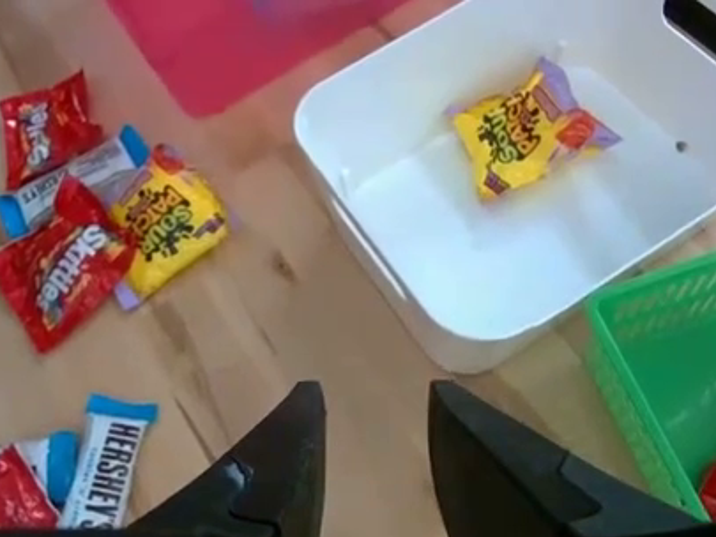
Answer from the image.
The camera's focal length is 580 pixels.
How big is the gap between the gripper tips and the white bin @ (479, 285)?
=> roughly 193 millimeters
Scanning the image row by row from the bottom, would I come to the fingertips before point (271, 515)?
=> no
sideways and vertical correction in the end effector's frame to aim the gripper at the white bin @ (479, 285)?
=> right: 62 millimeters / down: 32 millimeters
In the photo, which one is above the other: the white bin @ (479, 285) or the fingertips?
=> the white bin @ (479, 285)
